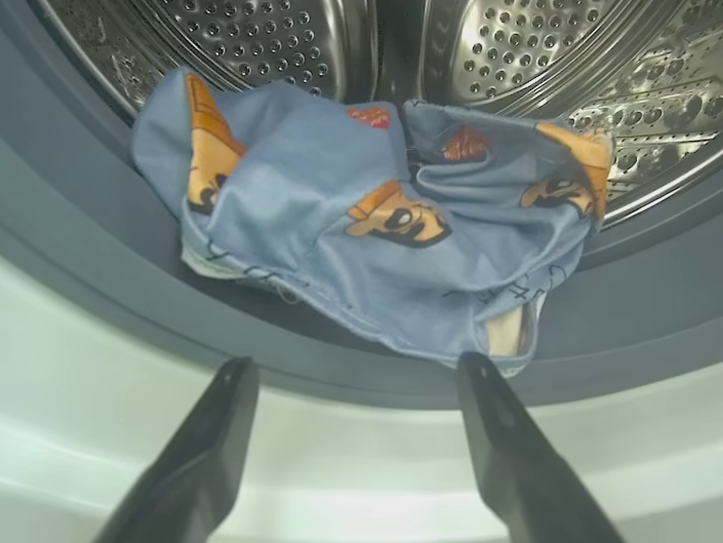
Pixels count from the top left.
How much distance separates the camera from the gasket at (690, 303)? No need to be exact. Tell me briefly.
Approximately 0.18 m.
Pixel (327, 454) is less than 0.085 m from camera, true? Return a boolean.
false
If I'm looking through this camera, how far away is pixel (692, 461)? No need to be exact. Tell me briefly.
Estimated at 0.22 m.
Compute the norm of the vector from the gasket at (690, 303) to pixel (667, 503). No need to be exact. Tell me briefly.
~0.10 m
Using depth, how far is pixel (692, 461) from pixel (585, 396)? No need to be exact. Tell me briefly.
approx 0.08 m
Let me know how far beyond pixel (2, 500) pixel (276, 498) sits along the viewing direction. No need to be exact. Tell me briefly.
About 0.04 m further away.
What is the distance between the camera and pixel (585, 396)? No need to be exact. Tell me briefly.
0.18 m.
